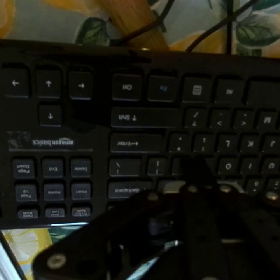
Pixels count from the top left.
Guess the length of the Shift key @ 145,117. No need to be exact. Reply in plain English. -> The object referred to as the Shift key @ 145,117 is roughly 5 cm long.
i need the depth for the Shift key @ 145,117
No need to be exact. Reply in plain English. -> The Shift key @ 145,117 is at a depth of 20 cm.
